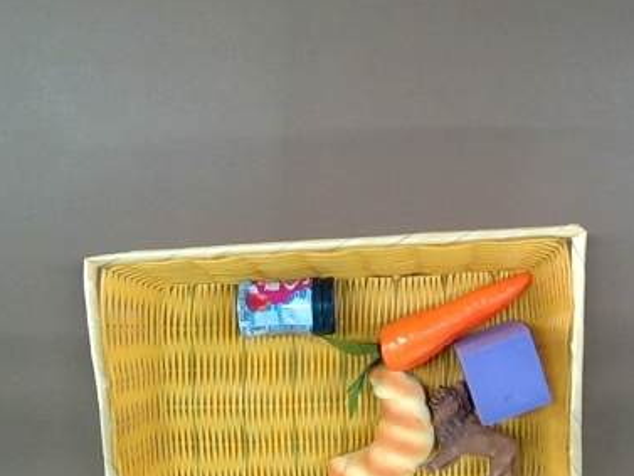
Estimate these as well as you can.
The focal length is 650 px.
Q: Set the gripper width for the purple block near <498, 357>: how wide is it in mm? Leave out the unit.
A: 60
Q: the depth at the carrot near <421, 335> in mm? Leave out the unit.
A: 535
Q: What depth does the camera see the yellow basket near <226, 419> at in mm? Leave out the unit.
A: 576
